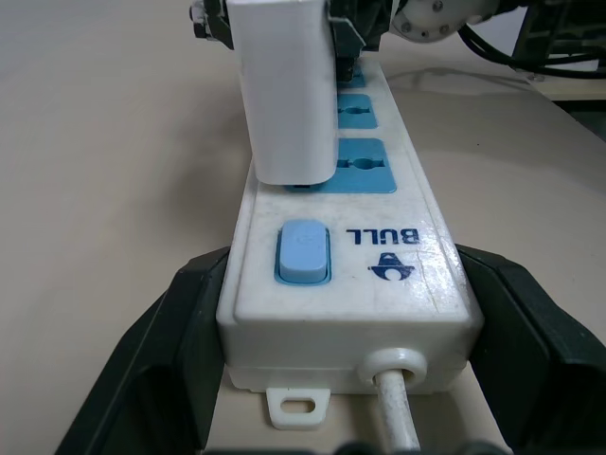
Work out how far the power strip seen at x=350, y=257 is from the camera's viewpoint. (Unit: cm) -> 8.8
Work out how far the surface at x=332, y=361 is from the camera's viewpoint. (Unit: cm) -> 8.4
Work out how far the surface at x=258, y=177 is from the camera's viewpoint. (Unit: cm) -> 10.3
Work out how far the surface at x=133, y=190 is from the camera's viewpoint. (Unit: cm) -> 16.3
Work out how far the surface at x=344, y=364 is from the camera's viewpoint. (Unit: cm) -> 8.4
